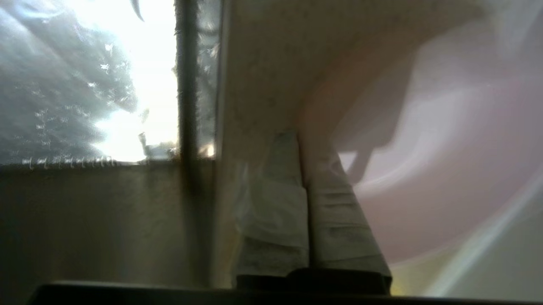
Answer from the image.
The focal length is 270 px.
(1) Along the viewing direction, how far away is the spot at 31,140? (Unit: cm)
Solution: 31.0 cm
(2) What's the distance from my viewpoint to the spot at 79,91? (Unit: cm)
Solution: 29.7 cm
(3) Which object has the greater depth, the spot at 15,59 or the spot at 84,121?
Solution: the spot at 84,121
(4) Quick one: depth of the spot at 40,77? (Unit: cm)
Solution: 27.5 cm
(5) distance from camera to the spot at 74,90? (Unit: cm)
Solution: 29.4 cm
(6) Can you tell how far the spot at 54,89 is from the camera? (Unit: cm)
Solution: 28.6 cm
